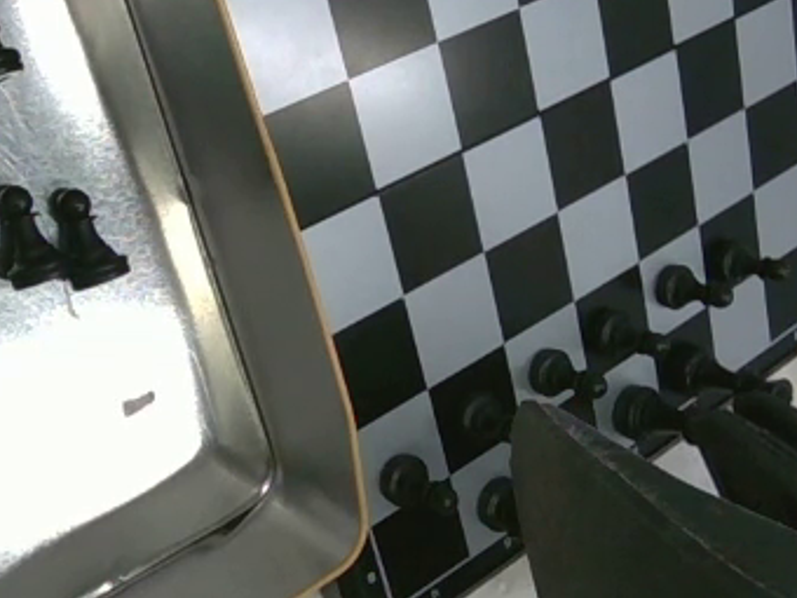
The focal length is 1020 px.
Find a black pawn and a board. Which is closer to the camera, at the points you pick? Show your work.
Black pawn: at (97, 261), depth ≈ 24.9 cm
Board: at (554, 48), depth ≈ 30.5 cm
Compare the depths: 24.9 < 30.5
Answer: black pawn
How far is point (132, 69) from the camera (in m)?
0.254
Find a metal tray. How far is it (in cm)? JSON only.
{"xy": [132, 507], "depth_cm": 27.9}
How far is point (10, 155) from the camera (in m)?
0.244
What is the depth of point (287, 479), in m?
0.292
